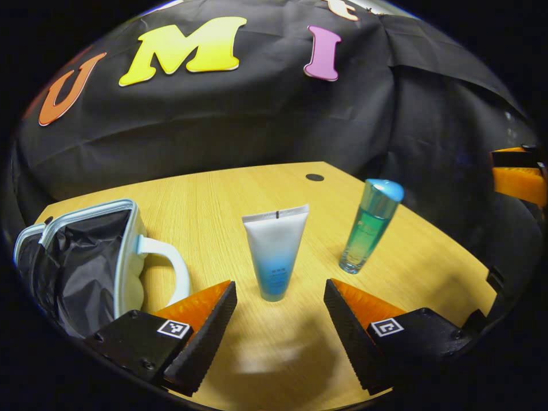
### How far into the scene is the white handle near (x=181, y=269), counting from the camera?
About 15.9 cm.

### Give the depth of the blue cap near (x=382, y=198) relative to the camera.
Somewhere near 15.0 cm.

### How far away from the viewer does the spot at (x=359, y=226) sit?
Close to 18.2 cm.

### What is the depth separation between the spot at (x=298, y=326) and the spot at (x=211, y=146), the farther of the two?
Depth difference is 32.2 cm.

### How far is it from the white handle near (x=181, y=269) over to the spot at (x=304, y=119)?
~57.7 cm

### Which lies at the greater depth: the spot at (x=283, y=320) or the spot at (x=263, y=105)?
It's the spot at (x=263, y=105).

